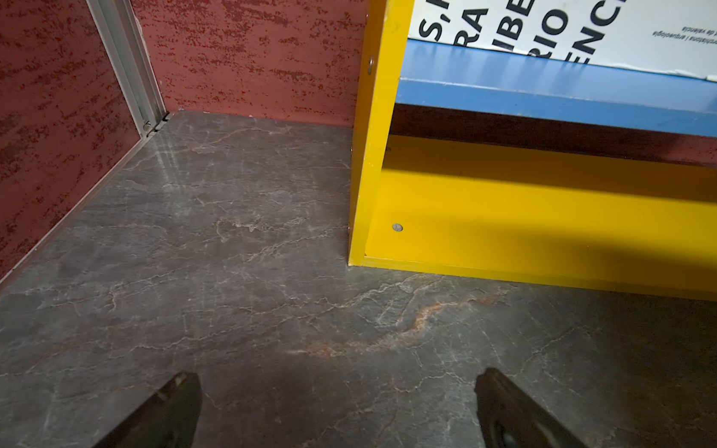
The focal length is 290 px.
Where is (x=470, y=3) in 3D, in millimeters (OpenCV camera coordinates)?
(70, -130, 185)

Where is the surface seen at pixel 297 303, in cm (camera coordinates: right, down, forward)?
(-4.7, 5.6, 21.6)

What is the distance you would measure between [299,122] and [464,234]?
0.27 metres

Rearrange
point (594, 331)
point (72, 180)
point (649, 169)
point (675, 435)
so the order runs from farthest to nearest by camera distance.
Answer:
point (649, 169) → point (72, 180) → point (594, 331) → point (675, 435)

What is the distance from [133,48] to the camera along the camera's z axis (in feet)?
1.14

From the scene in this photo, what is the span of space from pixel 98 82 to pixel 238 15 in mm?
190

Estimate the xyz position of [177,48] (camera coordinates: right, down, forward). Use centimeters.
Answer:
(-24.6, -22.2, 36.9)

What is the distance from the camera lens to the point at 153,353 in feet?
0.58

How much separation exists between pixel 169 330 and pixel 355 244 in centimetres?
14.4

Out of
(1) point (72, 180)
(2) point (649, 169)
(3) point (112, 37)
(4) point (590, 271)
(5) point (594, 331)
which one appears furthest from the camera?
(2) point (649, 169)

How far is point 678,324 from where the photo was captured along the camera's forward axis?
25.2 centimetres

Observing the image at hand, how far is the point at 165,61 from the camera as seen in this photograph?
379 mm

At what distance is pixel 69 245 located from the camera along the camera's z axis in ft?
0.72

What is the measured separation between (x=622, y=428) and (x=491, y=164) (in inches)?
10.08

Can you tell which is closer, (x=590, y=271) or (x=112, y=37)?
(x=590, y=271)

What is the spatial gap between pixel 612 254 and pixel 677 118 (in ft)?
0.51

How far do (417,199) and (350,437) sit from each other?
0.20 m

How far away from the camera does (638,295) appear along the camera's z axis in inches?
10.50

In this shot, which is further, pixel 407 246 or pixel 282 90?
pixel 282 90

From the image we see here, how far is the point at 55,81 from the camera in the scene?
0.28 metres

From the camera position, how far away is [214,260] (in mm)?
230

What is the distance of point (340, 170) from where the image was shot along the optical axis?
33.9cm

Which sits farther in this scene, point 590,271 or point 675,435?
point 590,271
